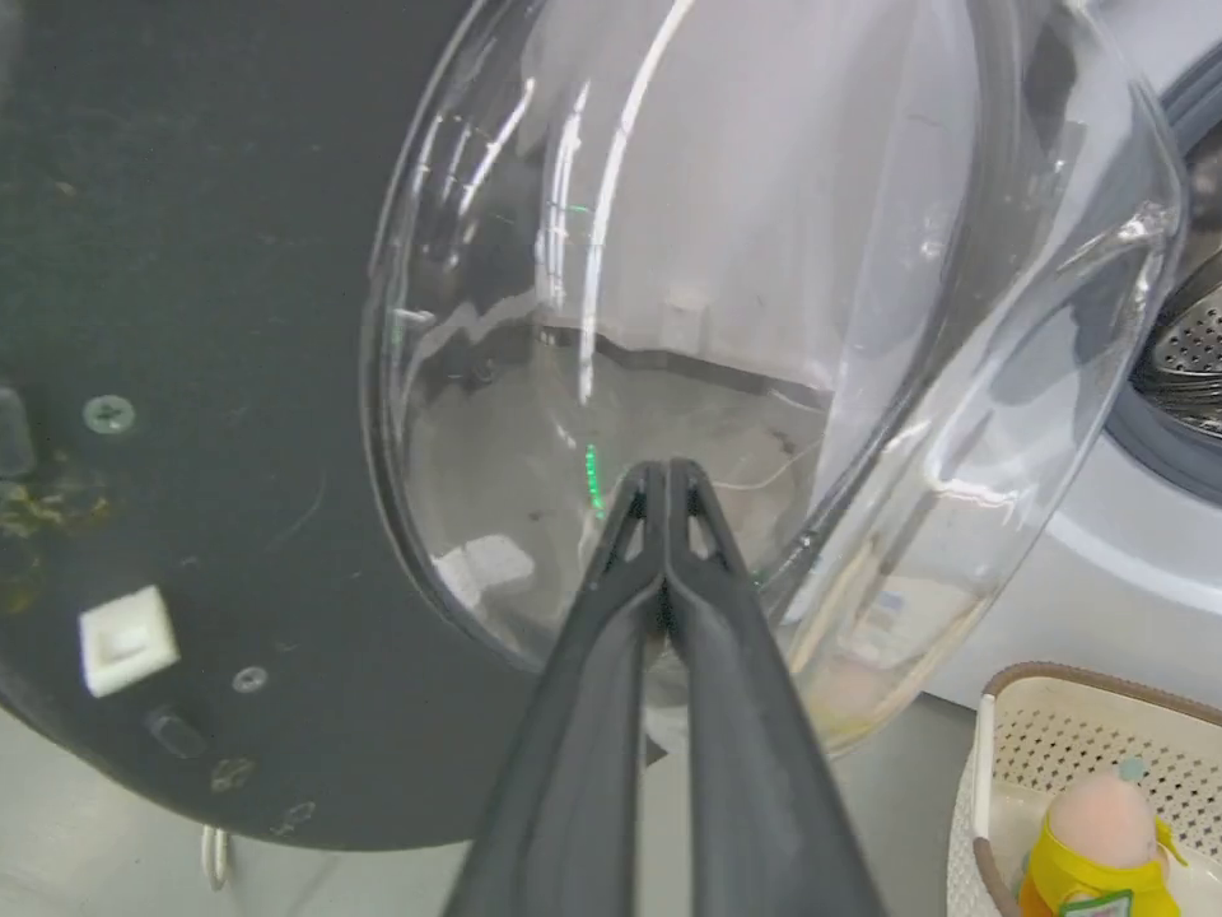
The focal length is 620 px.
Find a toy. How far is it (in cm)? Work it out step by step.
Location: (1097, 861)
Endpoints: (1035, 844), (1172, 844)
Span in the image = 1172 - 1035 = 137 px
Real span ≈ 9.2 cm
Distance from the camera = focal length · real span / span in the image = 620 · 9.2 / 137 = 41.6 cm
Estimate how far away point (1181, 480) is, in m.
0.438
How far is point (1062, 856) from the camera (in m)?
0.439
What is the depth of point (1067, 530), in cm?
47.6
